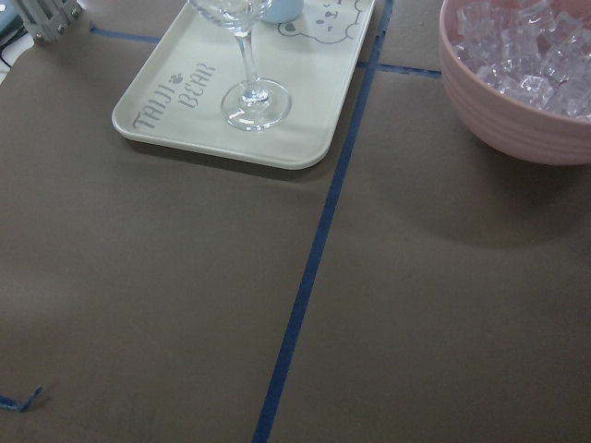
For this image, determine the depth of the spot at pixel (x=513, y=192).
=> I'd estimate 0.360 m.
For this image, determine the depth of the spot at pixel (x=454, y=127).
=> I'd estimate 0.400 m.
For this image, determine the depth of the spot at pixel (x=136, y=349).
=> I'd estimate 0.318 m.
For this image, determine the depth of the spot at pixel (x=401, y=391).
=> I'd estimate 0.289 m.
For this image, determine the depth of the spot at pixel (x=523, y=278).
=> I'd estimate 0.322 m.
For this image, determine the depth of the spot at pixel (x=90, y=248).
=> I'd estimate 0.365 m.
